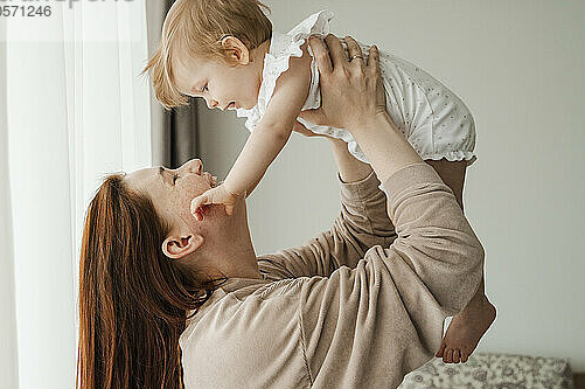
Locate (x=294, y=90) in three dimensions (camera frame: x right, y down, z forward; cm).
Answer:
(0, -16, 134)

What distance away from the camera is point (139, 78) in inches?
93.8

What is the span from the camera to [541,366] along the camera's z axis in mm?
3172

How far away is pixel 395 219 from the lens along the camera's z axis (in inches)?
46.5

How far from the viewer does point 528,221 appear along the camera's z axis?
11.0ft

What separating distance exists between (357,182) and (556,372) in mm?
1921

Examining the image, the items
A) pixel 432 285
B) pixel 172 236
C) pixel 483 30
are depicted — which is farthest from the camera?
pixel 483 30

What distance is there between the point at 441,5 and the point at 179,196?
2268 mm

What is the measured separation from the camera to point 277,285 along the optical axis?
4.10 ft

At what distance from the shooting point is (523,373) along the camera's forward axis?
10.3 ft

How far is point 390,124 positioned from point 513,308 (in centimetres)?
227

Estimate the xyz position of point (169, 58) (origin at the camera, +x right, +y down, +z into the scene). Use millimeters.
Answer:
(-212, -234, 1479)

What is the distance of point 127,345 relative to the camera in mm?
1272

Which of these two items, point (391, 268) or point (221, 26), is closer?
point (391, 268)

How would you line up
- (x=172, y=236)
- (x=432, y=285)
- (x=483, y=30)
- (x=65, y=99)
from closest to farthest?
(x=432, y=285) < (x=172, y=236) < (x=65, y=99) < (x=483, y=30)

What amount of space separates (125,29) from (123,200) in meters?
1.09

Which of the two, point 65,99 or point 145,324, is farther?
point 65,99

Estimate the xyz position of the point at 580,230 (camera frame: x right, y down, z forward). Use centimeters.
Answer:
(114, 14, 335)

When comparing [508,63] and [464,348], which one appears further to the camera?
[508,63]

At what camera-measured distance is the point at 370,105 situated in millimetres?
1286

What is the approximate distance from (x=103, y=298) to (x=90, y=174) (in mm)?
710

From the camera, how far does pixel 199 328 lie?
1223 millimetres

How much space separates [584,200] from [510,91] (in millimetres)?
521
